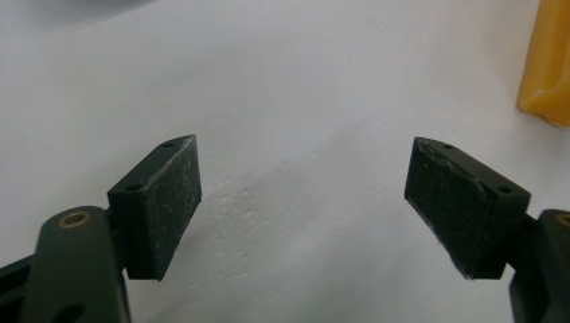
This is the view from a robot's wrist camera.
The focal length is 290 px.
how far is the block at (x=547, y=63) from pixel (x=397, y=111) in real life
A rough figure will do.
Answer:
Best guess: 0.09 meters.
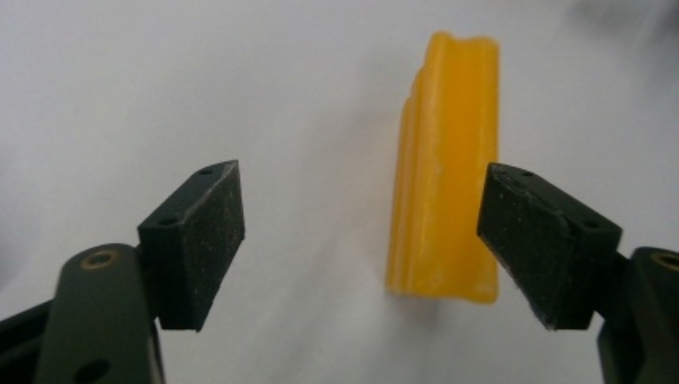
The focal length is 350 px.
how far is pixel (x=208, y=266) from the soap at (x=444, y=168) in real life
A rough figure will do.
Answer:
Best guess: 0.09 meters.
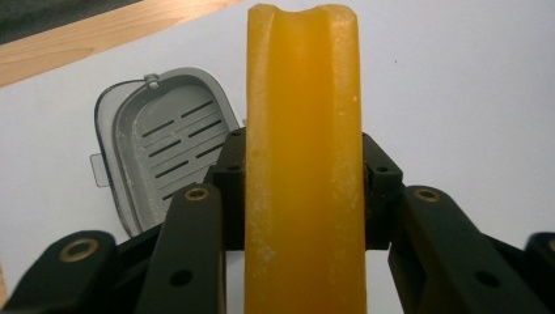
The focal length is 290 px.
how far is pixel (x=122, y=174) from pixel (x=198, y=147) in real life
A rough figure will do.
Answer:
Best guess: 0.05 meters.
